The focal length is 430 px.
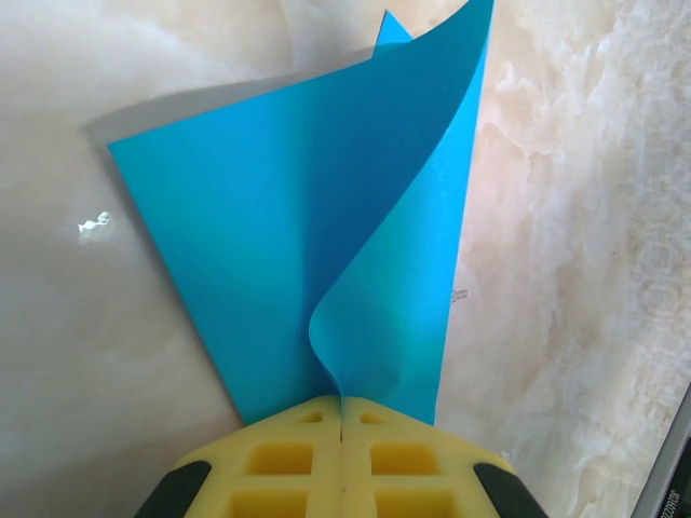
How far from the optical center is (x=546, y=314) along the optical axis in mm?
167

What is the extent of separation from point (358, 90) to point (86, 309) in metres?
0.059

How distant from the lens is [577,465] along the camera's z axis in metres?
0.201

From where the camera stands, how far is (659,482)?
0.304 m

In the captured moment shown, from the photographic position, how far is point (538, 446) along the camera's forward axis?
0.171 meters

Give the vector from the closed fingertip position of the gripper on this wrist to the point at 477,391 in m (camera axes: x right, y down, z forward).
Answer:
(0.044, 0.007, 0.044)

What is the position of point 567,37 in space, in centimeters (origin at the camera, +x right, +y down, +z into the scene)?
(8.9, -8.8, 16.3)

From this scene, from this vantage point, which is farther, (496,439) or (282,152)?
(496,439)

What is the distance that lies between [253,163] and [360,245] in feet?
0.081

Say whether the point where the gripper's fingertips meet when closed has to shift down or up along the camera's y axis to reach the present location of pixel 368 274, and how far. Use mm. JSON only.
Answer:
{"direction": "up", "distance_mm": 32}

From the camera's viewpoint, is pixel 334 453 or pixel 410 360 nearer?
pixel 334 453

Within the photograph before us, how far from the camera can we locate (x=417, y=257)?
0.277ft

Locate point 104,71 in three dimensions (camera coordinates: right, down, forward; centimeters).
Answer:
(-3.5, -2.9, 6.3)

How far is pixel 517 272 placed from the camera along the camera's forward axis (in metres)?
0.150

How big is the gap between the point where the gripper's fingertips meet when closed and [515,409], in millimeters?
91

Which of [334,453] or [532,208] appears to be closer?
[334,453]

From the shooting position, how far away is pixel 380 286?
8.4 cm

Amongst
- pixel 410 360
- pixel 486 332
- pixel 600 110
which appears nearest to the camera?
pixel 410 360

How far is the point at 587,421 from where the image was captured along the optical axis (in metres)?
0.207

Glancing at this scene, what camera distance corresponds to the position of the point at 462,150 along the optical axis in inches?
3.17

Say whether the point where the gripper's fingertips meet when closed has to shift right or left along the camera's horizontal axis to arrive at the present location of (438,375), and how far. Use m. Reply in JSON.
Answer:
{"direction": "right", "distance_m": 0.024}

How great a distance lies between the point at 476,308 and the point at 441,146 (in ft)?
0.233

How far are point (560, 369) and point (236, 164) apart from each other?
0.169 meters

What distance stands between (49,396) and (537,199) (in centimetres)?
15.5

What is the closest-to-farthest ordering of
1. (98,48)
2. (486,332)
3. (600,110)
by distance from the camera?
(98,48) → (486,332) → (600,110)

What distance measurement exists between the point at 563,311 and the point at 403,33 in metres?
0.132

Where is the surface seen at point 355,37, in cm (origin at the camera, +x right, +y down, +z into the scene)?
(0.4, -5.0, 9.4)
